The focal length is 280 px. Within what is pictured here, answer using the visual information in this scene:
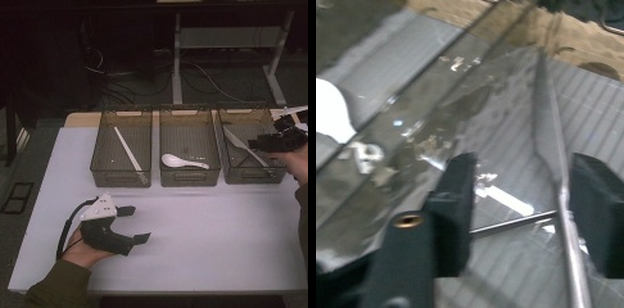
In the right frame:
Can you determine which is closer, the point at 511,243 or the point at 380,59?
the point at 511,243

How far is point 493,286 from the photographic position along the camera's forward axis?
0.561ft

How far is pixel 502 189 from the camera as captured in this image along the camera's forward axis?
0.20 m

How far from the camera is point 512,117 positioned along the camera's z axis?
23.3 cm

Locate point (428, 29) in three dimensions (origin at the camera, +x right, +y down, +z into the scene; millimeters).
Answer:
(-46, -142, 320)

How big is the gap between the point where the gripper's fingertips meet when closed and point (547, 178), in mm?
97

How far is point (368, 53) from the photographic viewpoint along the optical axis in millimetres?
312

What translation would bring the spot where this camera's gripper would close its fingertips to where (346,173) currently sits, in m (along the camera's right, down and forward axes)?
(-0.084, 0.004, 0.041)

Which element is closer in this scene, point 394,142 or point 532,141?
point 394,142

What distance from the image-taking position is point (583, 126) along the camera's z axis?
0.22 metres

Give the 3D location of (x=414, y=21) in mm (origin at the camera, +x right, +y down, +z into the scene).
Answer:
(-64, -156, 332)

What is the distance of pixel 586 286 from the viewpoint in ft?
0.52

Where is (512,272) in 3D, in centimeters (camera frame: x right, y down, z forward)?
(2.7, 7.4, 17.3)

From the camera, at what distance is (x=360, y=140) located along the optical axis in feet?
0.51

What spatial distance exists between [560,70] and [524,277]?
0.601ft

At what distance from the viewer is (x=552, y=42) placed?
25.8 cm

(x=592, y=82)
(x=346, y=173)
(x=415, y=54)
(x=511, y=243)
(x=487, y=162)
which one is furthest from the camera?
(x=415, y=54)

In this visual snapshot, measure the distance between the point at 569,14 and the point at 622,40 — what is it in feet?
0.17

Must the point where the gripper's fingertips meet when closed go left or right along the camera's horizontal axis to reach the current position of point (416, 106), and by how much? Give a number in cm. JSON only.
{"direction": "left", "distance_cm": 4.9}

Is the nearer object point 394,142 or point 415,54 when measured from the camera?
point 394,142

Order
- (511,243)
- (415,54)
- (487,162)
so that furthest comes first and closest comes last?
(415,54) → (487,162) → (511,243)

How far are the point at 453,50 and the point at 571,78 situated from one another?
123 mm

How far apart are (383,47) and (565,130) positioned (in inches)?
8.61

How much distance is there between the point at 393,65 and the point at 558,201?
0.21 meters

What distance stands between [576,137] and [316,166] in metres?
0.21

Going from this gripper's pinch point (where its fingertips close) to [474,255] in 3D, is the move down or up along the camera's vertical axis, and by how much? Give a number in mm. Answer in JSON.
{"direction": "down", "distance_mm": 60}

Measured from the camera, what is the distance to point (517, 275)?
0.562 feet
